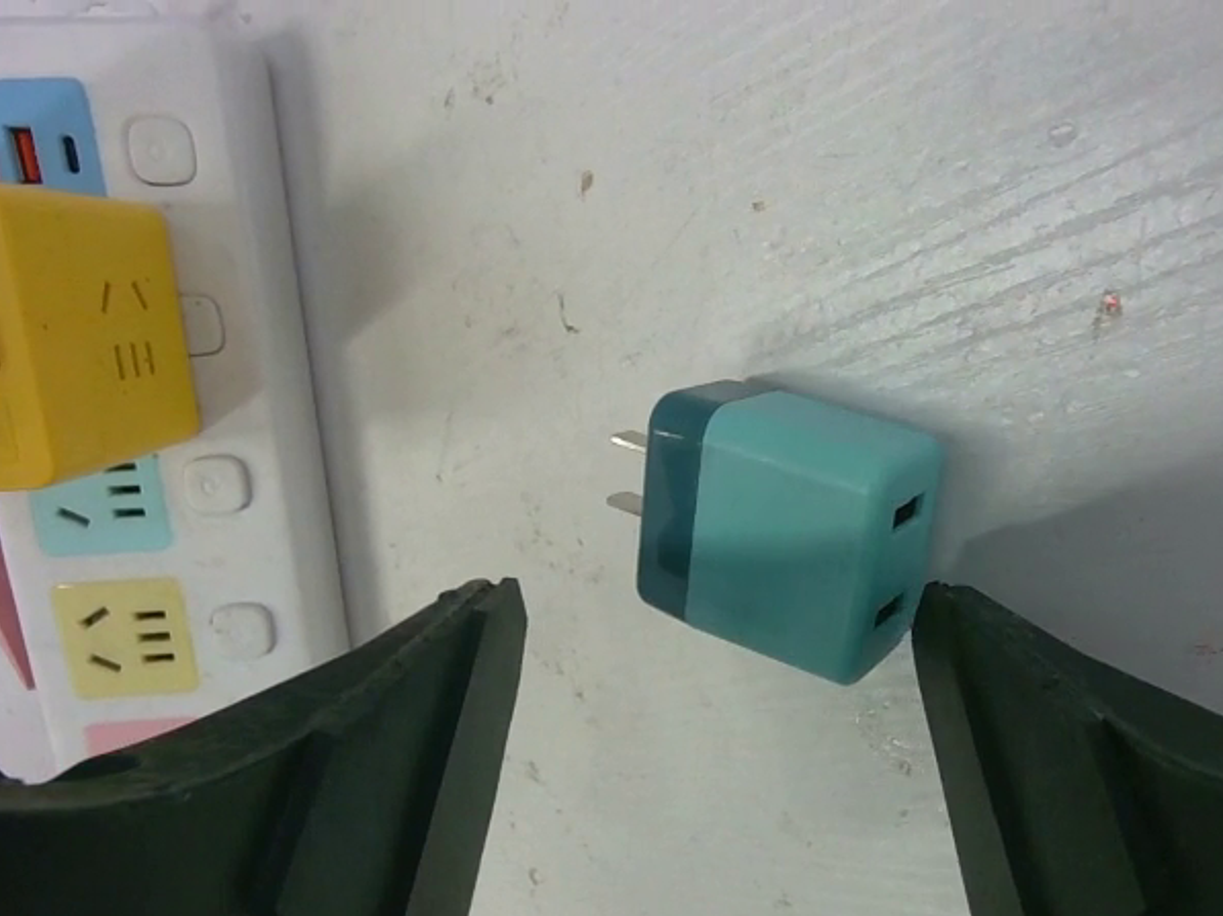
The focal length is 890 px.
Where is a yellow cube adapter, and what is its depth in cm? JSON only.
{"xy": [35, 390], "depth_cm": 17.2}
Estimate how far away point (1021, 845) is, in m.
0.107
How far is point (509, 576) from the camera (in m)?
0.224
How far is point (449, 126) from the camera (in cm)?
20.3
